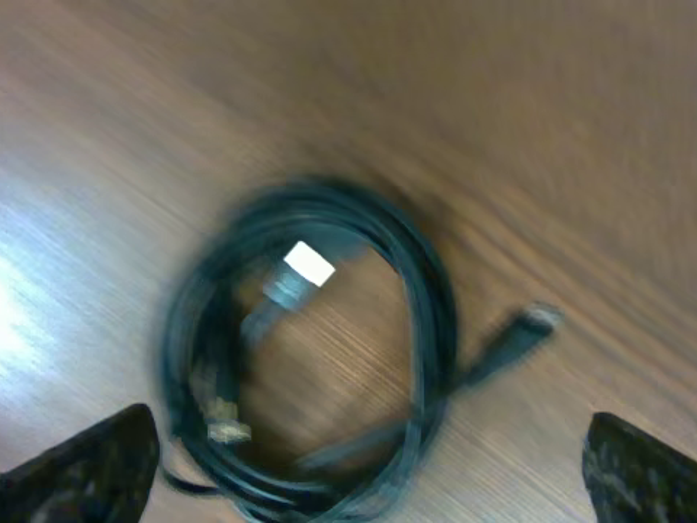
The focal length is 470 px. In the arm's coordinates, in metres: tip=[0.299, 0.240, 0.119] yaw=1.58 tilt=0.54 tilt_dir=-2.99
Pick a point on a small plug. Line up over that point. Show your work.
Small plug: pixel (545, 314)
Spot straight below the gripper: (399, 361)
Gap right in the picture ≈ 0.068 m
Gap up in the picture ≈ 0.022 m
Picture right, in the arm's axes = (cos(yaw), sin(yaw)) = (cos(1.58), sin(1.58)) = (-0.009, 1.000)
Picture up, in the arm's axes = (-sin(yaw), cos(yaw)) = (-1.000, -0.009)
Move = gap right × picture right + gap up × picture up = 0.068 × (-0.009, 1.000) + 0.022 × (-1.000, -0.009) = (-0.023, 0.068) m
New position = tip + move = (0.299, 0.240) + (-0.023, 0.068) = (0.276, 0.308) m
Length of the move = √((-0.023)² + 0.068²) = 0.072 m
Lined up before moving (within 0.02 m)? 0.072 ≥ 0.02, so no
